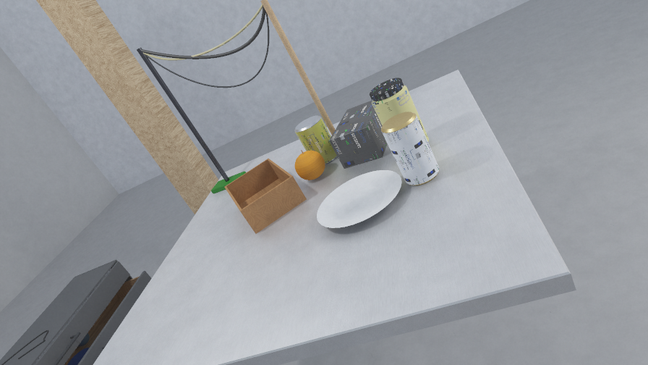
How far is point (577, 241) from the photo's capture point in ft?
4.284

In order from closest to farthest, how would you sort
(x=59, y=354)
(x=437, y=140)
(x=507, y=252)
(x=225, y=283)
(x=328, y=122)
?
(x=507, y=252)
(x=225, y=283)
(x=437, y=140)
(x=328, y=122)
(x=59, y=354)

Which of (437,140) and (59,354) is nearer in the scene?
(437,140)

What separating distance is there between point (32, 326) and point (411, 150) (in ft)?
5.343

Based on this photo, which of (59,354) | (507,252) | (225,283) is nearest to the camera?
(507,252)

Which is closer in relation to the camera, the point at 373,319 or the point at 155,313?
the point at 373,319

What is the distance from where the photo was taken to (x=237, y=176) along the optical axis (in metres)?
1.309

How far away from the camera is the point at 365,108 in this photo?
105.0cm

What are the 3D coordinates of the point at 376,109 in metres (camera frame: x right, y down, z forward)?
(0.106, -0.147, 0.881)

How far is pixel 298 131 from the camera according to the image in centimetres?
105.8

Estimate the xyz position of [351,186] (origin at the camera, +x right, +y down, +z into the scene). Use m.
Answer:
(0.056, 0.008, 0.892)

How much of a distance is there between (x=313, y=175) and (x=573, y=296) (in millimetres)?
772

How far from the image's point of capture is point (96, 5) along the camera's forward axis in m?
1.856

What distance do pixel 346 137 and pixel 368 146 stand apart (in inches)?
2.10

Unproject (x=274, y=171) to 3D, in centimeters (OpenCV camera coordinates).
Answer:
(-13.1, -3.0, 114.9)

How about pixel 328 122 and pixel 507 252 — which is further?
pixel 328 122

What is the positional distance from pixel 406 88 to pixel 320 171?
0.926 ft

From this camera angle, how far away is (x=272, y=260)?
0.818m

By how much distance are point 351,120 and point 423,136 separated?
11.54 inches

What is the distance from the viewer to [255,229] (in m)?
0.945

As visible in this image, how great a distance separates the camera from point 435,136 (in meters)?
0.927

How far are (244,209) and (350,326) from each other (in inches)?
16.81

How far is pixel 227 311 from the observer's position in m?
0.744
